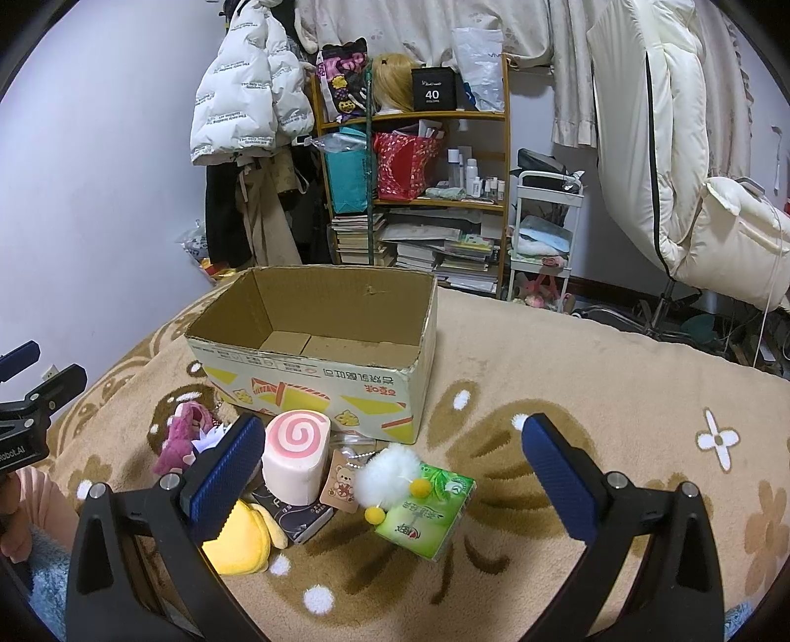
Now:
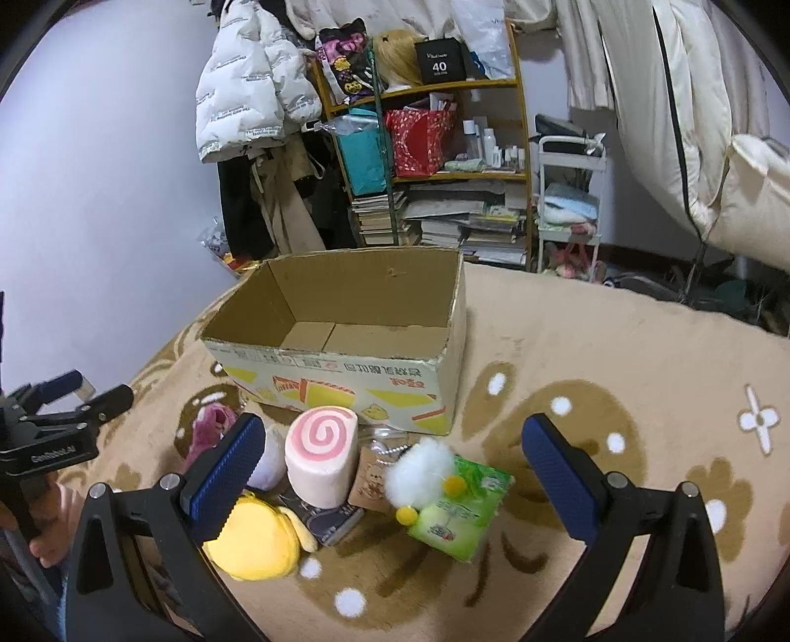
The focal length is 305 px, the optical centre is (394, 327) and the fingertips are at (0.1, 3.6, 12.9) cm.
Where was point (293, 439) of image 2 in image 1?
[270, 437]
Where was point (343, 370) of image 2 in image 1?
[322, 375]
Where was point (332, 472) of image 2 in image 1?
[307, 469]
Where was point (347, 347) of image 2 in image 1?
[322, 356]
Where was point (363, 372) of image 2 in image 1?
[340, 378]
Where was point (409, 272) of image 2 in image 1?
[386, 291]
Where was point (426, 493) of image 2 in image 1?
[394, 494]
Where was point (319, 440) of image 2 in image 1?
[295, 439]
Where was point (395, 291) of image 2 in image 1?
[371, 308]
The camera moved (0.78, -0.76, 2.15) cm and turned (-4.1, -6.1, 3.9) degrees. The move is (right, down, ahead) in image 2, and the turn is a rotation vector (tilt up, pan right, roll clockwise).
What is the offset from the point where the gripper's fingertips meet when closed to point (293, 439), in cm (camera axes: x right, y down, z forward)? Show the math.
In image 1: (270, 437)
Lens distortion: too large to triangulate
Estimated depth ≈ 21.3 cm
Right of the camera ≈ -7.7 cm
Down from the camera ≈ 8.5 cm
Offset = (right, down, depth) − fingertips = (-7.7, 8.5, 21.3) − (0.1, 3.6, 12.9) = (-7.8, 4.9, 8.4) cm
Between the fingers? no
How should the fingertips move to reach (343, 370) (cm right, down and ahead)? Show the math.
In image 1: (322, 375)
Lens distortion: too large to triangulate
Estimated depth ≈ 22.5 cm
Right of the camera = (x − centre x) × depth ÷ focal length = (343 − 394) × 22.5 ÷ 305 = -3.8 cm
Down from the camera = (y − centre y) × depth ÷ focal length = (370 − 327) × 22.5 ÷ 305 = 3.2 cm
Offset = (right, down, depth) − fingertips = (-3.8, 3.2, 22.5) − (0.1, 3.6, 12.9) = (-3.9, -0.4, 9.6) cm
Between the fingers? no
